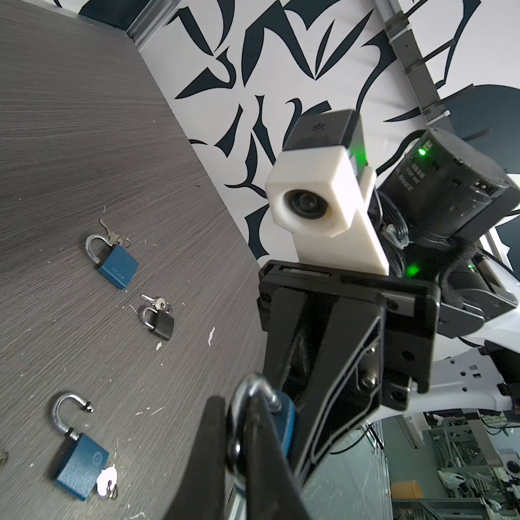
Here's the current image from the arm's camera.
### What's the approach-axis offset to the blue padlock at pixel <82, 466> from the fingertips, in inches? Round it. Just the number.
4

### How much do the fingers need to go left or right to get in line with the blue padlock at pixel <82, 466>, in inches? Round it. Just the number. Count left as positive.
5

